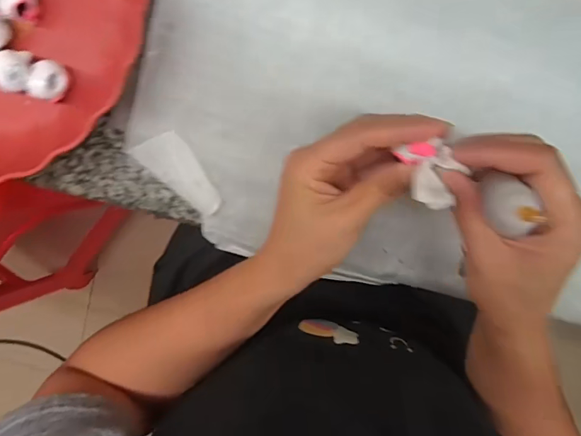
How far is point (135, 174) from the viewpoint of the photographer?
0.30m

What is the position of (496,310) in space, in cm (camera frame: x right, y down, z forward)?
(11.0, 4.9, 23.0)

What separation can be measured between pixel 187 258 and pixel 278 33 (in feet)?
0.82

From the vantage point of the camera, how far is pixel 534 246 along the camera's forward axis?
0.664 feet

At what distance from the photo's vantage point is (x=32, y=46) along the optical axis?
283 mm

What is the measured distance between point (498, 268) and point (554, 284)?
0.083ft

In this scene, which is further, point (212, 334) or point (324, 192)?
point (212, 334)

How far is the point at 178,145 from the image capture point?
0.29 metres

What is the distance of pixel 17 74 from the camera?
0.891 ft

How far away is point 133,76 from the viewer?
28.2 cm

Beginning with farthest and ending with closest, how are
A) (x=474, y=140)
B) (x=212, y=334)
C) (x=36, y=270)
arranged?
(x=36, y=270)
(x=212, y=334)
(x=474, y=140)

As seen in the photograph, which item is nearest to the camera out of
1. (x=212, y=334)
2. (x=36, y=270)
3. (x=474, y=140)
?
(x=474, y=140)

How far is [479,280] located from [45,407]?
26.0 cm

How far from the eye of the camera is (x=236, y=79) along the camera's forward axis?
283mm

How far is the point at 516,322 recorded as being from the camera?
0.740 feet

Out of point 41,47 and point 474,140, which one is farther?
point 41,47

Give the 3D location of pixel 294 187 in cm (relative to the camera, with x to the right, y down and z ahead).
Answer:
(0.2, -1.7, 22.9)

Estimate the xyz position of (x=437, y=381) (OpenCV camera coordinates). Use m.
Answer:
(0.094, 0.103, 0.277)

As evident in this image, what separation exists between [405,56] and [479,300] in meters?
0.16

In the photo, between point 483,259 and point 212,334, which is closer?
point 483,259

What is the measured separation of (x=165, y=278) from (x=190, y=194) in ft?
0.57

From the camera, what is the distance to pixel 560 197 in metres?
0.19

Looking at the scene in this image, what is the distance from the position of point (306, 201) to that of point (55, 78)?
185mm
